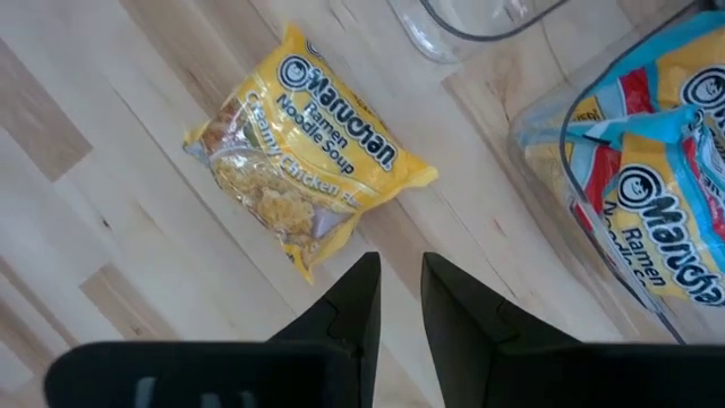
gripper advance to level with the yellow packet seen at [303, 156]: 5.8 in.
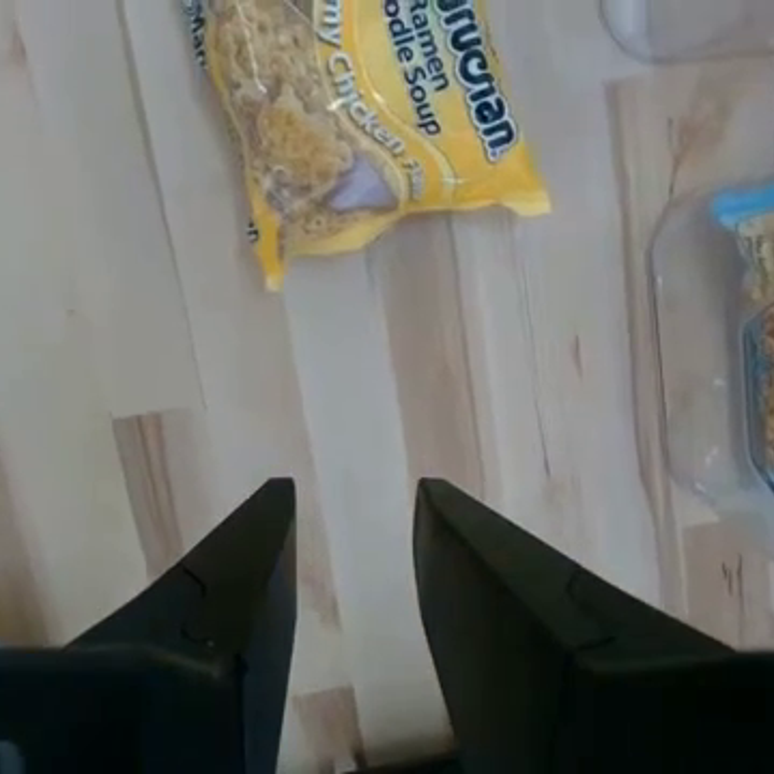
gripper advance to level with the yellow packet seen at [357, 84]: 7.6 in.
